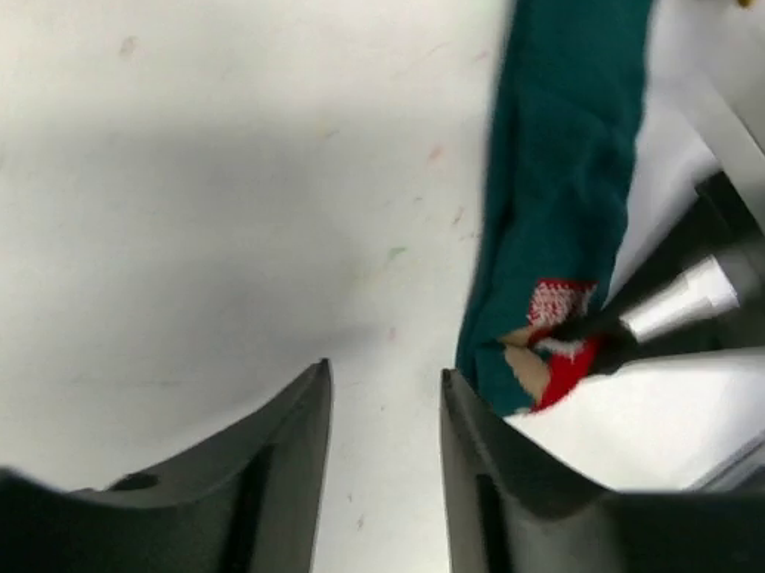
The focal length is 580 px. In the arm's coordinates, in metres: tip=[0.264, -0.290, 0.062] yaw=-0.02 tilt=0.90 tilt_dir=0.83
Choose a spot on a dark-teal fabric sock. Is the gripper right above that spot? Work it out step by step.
Dark-teal fabric sock: at (569, 96)
Where the gripper would land: (286, 332)
Gap right in the picture ≈ 0.121 m
Gap up in the picture ≈ 0.081 m
Picture right, in the arm's axes = (cos(yaw), sin(yaw)) = (cos(-0.02), sin(-0.02)) = (1.000, -0.020)
Picture up, in the arm's axes = (-sin(yaw), cos(yaw)) = (0.020, 1.000)
Move = gap right × picture right + gap up × picture up = 0.121 × (1.000, -0.020) + 0.081 × (0.020, 1.000) = (0.123, 0.079) m
New position = tip + move = (0.264, -0.290) + (0.123, 0.079) = (0.387, -0.211) m
Distance to move = √(0.123² + 0.079²) = 0.146 m
Lined up (within 0.02 m)? 0.146 ≥ 0.02, so no
